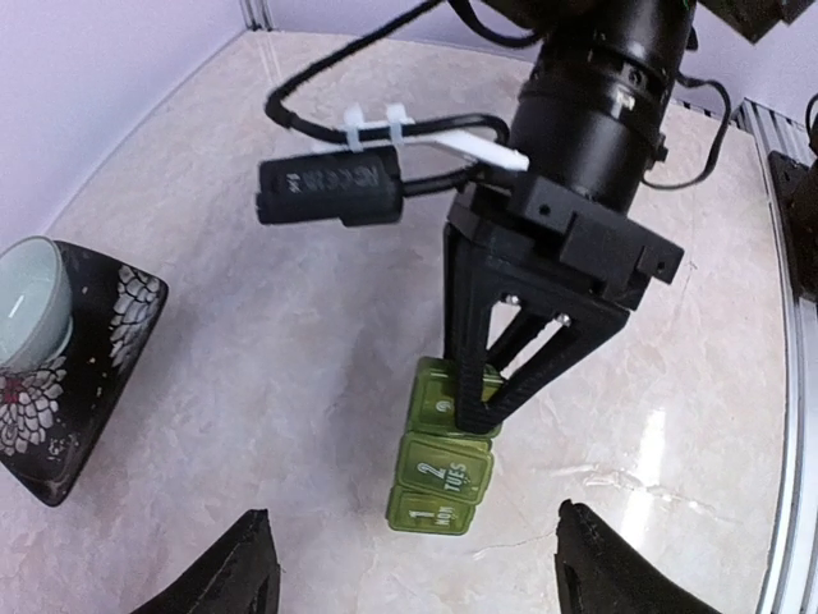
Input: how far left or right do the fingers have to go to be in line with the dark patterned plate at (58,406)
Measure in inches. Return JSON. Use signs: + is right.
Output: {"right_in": -10.8}
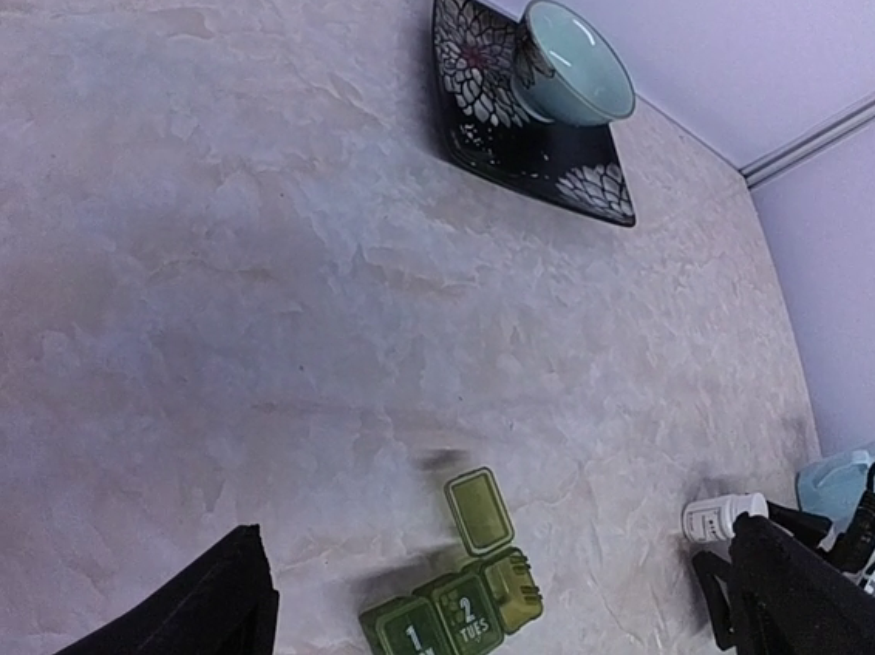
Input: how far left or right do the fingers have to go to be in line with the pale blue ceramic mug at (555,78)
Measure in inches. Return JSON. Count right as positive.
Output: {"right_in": 1.7}
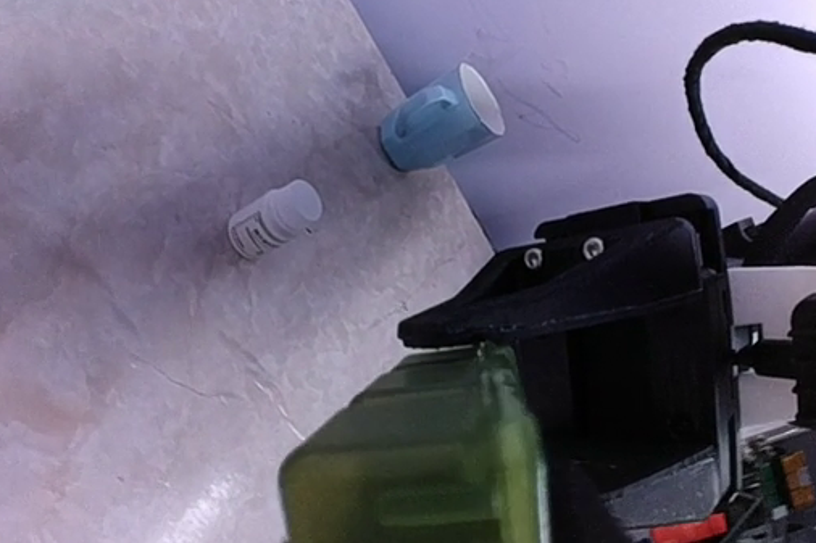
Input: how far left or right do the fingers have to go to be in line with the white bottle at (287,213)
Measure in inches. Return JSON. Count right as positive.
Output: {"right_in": -3.8}
